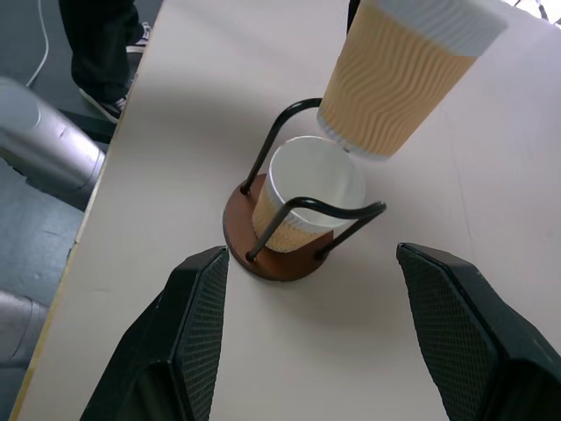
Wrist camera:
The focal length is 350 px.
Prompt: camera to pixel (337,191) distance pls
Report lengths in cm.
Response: 26.1 centimetres

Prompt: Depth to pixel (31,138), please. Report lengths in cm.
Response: 39.5 centimetres

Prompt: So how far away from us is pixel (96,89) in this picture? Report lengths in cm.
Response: 99.4 centimetres

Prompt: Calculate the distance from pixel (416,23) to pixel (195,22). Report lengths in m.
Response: 0.308 metres

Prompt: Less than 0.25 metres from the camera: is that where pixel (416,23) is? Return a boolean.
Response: true

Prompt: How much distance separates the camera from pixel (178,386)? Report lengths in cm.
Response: 6.1 centimetres

